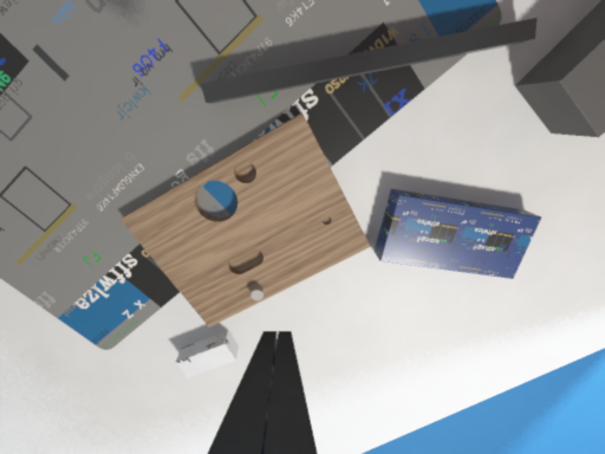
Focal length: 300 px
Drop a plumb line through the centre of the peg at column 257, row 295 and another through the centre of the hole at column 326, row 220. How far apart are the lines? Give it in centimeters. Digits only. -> 10.4
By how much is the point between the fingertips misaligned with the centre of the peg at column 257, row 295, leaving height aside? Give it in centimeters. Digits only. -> 9.7
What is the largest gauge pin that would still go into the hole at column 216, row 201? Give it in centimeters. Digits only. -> 4.0
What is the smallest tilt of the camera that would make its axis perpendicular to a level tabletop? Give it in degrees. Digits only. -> 21
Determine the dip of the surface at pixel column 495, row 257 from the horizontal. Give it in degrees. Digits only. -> 0
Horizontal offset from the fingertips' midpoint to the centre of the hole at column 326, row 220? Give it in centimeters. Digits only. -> 4.3
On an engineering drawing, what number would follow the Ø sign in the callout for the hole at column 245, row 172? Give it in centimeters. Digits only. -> 2.0
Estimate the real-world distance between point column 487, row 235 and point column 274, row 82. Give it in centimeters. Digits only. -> 24.1
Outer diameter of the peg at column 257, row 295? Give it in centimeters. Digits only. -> 1.3
